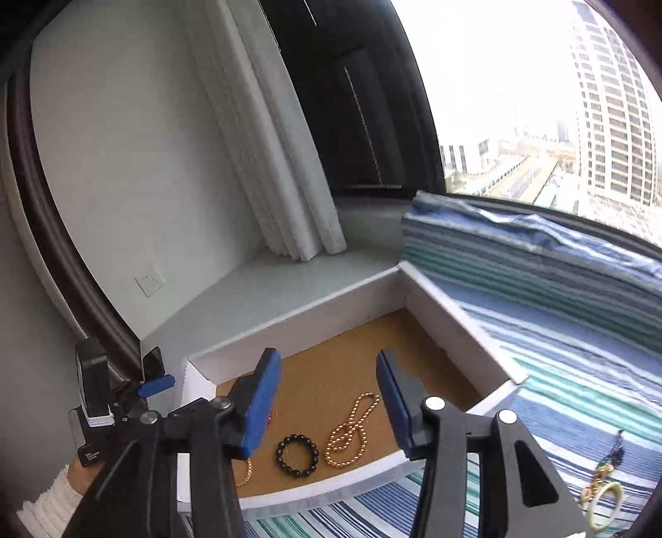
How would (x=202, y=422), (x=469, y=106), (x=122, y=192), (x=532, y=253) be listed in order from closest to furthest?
(x=202, y=422)
(x=532, y=253)
(x=469, y=106)
(x=122, y=192)

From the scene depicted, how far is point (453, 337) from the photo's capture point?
36.5 cm

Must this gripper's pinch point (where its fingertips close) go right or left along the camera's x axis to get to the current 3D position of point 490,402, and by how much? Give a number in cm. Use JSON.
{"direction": "right", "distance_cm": 18.2}

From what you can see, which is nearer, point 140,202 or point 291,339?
point 291,339

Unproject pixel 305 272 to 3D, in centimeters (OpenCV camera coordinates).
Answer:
(-7.1, -3.3, 78.1)

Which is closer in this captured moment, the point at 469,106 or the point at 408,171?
the point at 469,106

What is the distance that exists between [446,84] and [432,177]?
28.2cm

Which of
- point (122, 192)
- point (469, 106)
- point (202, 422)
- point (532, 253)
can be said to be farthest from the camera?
point (122, 192)

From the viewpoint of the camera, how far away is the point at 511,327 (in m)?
0.388

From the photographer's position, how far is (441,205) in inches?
22.37

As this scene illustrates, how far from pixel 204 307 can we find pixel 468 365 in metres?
0.794

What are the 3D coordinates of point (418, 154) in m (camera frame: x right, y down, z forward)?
(0.254, -0.365, 0.621)

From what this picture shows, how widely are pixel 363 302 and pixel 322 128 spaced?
0.684 metres

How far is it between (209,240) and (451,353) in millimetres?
861

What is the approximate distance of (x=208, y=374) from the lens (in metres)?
0.458

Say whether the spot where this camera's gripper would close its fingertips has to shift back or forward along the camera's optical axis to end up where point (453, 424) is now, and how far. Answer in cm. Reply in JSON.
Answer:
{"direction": "back", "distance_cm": 6.6}

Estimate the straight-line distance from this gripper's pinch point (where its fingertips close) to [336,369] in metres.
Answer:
0.339

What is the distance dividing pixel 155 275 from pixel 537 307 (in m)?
1.119

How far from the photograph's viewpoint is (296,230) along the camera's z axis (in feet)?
2.654

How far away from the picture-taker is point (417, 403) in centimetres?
7.6

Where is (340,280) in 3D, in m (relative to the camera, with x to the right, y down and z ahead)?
(0.032, -0.008, 0.698)

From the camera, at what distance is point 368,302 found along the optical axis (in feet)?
1.599

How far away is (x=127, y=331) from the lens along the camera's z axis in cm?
69.5

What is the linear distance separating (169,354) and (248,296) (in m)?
0.321

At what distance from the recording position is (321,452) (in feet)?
1.052

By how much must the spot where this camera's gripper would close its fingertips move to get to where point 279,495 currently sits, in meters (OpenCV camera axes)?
(-0.054, 0.194, 0.072)

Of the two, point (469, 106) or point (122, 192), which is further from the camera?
point (122, 192)
